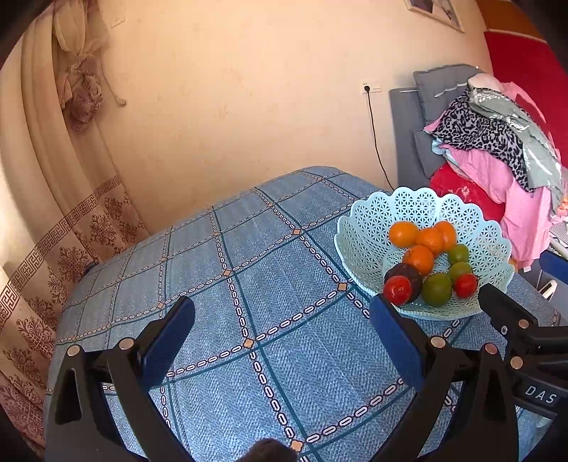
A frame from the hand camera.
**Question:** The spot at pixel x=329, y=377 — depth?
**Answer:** Depth: 16.9 cm.

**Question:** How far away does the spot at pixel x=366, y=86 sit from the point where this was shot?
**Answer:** Approximately 105.5 cm.

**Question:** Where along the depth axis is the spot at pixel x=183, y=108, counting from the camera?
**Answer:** The camera is 86.3 cm from the spot at pixel x=183, y=108.

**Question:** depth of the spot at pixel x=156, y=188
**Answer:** It's about 100.0 cm away.

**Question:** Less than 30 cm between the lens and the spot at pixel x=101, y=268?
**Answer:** no

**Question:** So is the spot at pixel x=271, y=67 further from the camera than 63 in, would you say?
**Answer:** no

